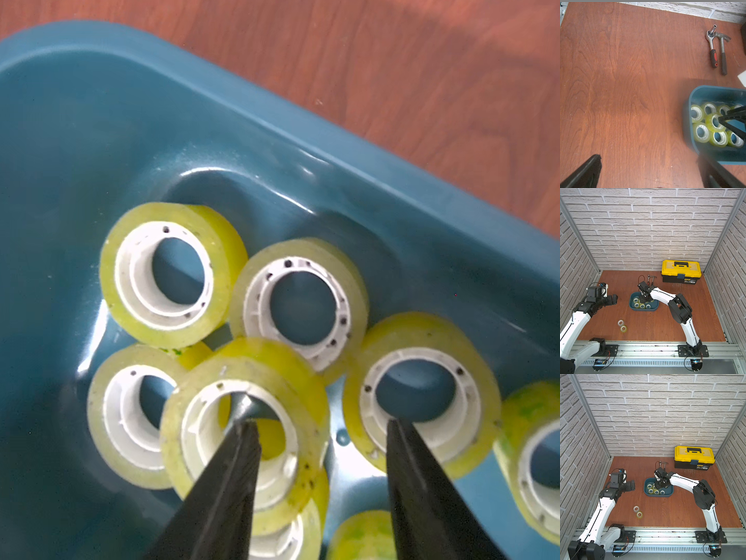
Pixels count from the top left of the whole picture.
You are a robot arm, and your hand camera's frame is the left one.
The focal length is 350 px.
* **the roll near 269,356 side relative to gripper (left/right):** Left
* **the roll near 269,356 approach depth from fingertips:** 16 millimetres
